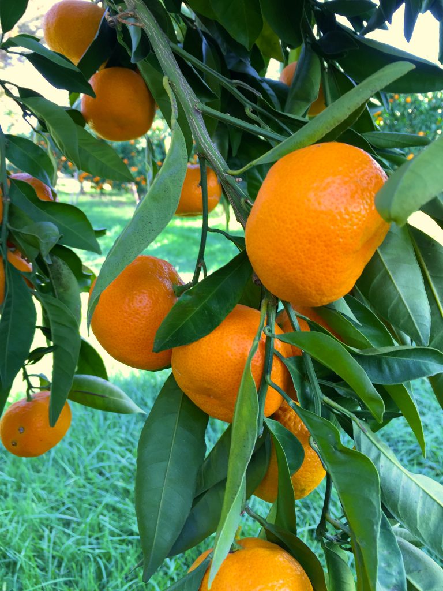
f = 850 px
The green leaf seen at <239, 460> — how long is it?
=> 115 mm.
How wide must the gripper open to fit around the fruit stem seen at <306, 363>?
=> 3 mm.
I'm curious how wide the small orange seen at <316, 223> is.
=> 71 mm.
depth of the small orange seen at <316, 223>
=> 357 mm.
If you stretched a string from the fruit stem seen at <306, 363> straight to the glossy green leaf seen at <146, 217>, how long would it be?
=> 101 mm.
